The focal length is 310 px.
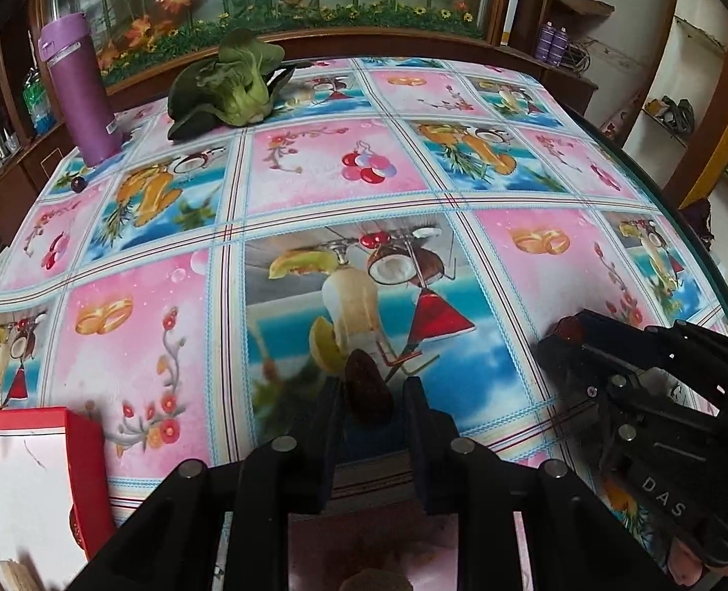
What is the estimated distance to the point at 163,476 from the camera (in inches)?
3.85

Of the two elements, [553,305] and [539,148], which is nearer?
[553,305]

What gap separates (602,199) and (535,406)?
9.60 inches

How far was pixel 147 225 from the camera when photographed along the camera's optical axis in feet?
0.60

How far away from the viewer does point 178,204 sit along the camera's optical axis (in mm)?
194

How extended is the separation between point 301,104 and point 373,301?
10.70 inches

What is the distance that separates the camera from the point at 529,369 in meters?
0.13

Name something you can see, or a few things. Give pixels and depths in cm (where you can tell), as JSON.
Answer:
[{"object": "leafy green vegetable", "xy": [233, 89], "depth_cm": 21.9}, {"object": "red box", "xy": [84, 474]}, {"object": "purple bottle", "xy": [79, 89]}, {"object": "small dark round fruit", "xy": [78, 183]}]

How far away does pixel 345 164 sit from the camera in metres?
0.22

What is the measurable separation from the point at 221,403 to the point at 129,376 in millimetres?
59

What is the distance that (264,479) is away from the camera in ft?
0.20

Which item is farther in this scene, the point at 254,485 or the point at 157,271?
the point at 157,271

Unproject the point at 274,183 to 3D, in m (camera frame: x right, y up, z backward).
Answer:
(-0.064, 0.080, -0.204)

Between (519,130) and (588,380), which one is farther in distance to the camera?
(519,130)

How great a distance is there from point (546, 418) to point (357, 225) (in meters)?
0.15

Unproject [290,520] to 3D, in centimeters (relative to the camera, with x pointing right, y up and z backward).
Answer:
(-2.9, -8.7, -9.5)

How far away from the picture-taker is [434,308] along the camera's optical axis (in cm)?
15.2

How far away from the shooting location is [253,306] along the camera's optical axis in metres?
0.15
